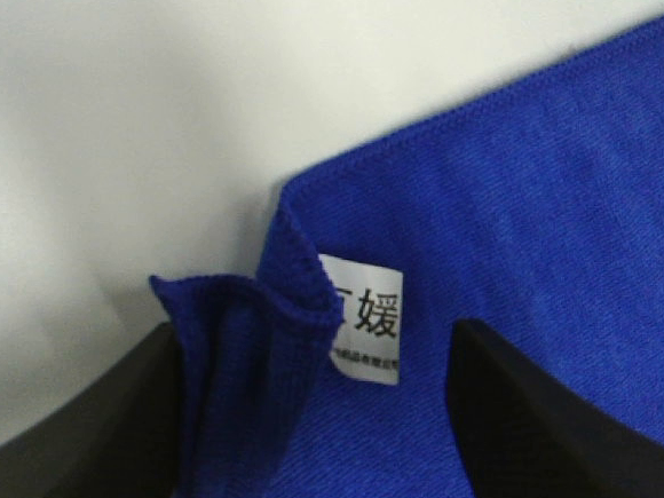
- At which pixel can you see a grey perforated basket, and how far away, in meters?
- This photo doesn't show any grey perforated basket.
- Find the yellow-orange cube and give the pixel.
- I can't tell, because I don't see any yellow-orange cube.
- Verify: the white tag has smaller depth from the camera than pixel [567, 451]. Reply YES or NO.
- NO
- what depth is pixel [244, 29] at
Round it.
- 0.12 m
